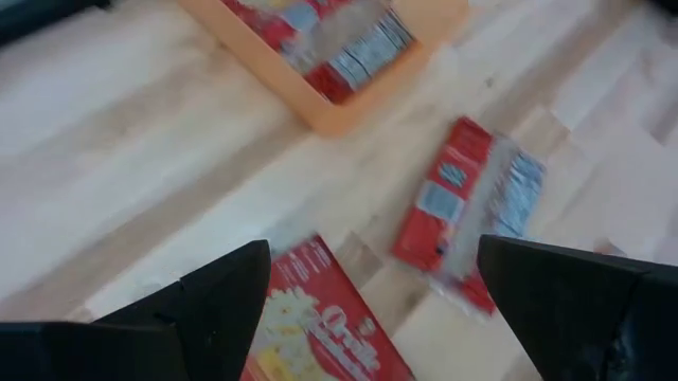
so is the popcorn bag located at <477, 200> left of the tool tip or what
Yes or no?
No.
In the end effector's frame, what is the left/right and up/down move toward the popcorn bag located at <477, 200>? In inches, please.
Right by 4.7 inches, down by 2.5 inches.
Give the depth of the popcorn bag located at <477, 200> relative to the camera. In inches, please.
Roughly 13.0 inches.
